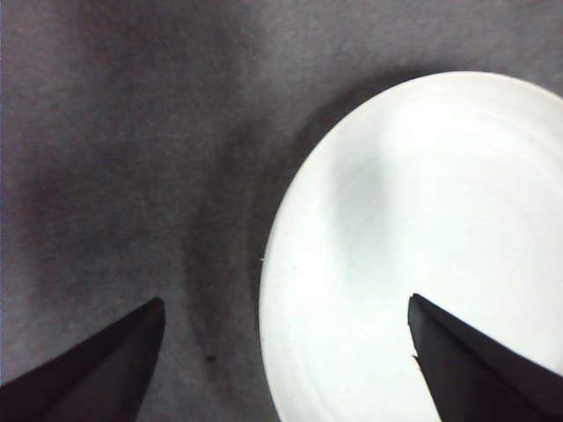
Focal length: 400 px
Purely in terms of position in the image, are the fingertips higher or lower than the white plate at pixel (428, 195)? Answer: The fingertips are lower in the image.
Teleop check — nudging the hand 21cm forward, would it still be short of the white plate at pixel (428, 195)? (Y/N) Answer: N.
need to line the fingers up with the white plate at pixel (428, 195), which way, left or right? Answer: Hmm, right.
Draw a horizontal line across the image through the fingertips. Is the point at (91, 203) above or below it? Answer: The point at (91, 203) appears above the fingertips in the image.
